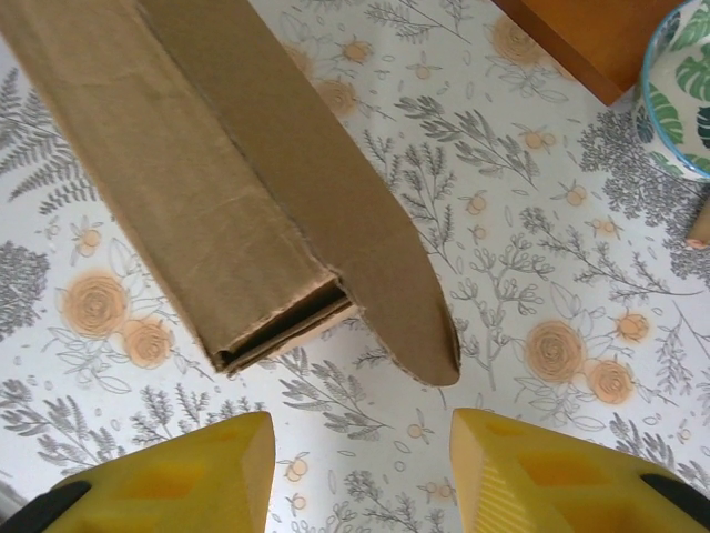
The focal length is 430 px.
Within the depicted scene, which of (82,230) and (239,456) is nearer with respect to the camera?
(239,456)

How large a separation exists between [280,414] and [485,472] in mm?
212

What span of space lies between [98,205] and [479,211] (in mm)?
248

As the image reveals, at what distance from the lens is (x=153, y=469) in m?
0.070

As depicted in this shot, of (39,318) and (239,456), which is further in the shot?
(39,318)

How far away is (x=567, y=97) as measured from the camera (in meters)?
0.300

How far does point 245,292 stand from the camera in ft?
0.370

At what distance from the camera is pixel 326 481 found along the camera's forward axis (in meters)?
0.260

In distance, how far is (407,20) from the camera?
30.3 cm

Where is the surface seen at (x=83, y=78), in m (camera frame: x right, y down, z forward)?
(-0.079, -0.054, 0.123)

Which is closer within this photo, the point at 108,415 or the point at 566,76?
the point at 108,415

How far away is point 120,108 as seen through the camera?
4.75 inches

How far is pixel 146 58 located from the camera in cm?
12.0

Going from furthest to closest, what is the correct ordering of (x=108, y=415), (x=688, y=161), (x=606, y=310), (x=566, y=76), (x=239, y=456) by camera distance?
(x=566, y=76)
(x=606, y=310)
(x=108, y=415)
(x=688, y=161)
(x=239, y=456)

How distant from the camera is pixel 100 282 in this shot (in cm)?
27.0

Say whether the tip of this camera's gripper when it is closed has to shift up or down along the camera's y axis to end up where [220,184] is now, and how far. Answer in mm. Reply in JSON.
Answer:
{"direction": "up", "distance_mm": 57}

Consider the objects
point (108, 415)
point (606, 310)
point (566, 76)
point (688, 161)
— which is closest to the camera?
point (688, 161)

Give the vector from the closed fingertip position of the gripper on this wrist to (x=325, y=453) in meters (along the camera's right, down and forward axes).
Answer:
(-0.021, 0.078, 0.169)

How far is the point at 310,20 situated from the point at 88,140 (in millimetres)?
229

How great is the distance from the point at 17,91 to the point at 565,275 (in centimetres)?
38.3

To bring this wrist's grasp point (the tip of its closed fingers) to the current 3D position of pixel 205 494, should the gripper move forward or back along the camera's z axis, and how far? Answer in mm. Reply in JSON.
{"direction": "back", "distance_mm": 33}

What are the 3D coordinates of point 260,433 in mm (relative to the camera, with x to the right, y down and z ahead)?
(-18, 32, 81)

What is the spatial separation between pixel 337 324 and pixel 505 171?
5.97 inches

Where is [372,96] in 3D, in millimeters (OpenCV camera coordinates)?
(9, -116, 294)

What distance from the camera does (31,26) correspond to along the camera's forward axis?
0.413 ft

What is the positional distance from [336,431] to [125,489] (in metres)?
0.214

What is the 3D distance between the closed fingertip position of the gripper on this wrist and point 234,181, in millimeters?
71
